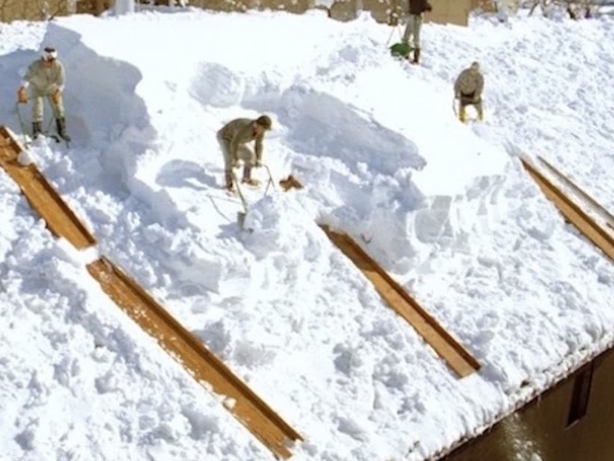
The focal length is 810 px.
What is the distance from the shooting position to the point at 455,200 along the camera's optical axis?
350 inches

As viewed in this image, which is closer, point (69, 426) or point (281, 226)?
point (69, 426)

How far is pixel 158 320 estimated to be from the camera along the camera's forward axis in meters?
6.77

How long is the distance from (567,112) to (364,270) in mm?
7275

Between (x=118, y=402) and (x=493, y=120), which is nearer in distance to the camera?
(x=118, y=402)

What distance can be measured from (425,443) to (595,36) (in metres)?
14.3

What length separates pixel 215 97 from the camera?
9.37 meters

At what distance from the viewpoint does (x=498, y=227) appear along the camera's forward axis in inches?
376

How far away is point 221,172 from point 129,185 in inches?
38.6

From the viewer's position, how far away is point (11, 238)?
708cm

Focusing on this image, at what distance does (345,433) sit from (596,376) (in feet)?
12.6

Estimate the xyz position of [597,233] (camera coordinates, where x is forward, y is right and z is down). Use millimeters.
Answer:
(10171, 3600, 44)

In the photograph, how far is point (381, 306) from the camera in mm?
7812

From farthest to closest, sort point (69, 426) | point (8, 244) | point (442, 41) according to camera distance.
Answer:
point (442, 41), point (8, 244), point (69, 426)

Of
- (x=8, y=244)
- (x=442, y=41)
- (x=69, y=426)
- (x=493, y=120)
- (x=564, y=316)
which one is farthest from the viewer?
(x=442, y=41)

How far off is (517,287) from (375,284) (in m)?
1.70

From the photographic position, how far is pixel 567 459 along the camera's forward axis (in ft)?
29.3

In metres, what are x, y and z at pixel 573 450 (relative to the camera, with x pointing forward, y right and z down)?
(9.00, 2.94, 2.44)

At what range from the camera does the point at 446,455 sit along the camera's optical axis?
6751 mm

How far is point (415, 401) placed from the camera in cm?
684

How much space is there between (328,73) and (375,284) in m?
3.57

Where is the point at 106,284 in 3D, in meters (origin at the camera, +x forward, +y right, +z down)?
(6.95, -1.74, 0.47)

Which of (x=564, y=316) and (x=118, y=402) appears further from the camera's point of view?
(x=564, y=316)
